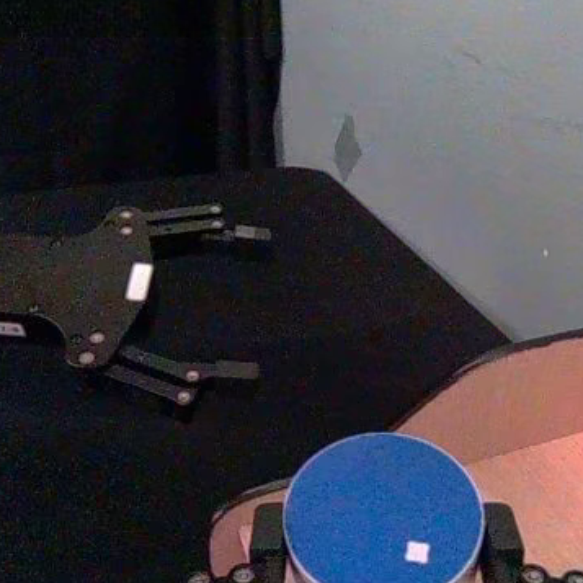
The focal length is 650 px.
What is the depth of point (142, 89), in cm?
80.7
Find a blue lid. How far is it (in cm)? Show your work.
Location: (384, 513)
Opposite edges: (284, 518), (482, 518)
Size in pixels = 482 - 284 = 198 px
Real size ≈ 4.6 cm
Depth = focal length * real size / size in pixels = 650 * 4.6 / 198 = 15.1 cm
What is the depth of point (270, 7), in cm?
79.9
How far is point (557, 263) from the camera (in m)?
0.45
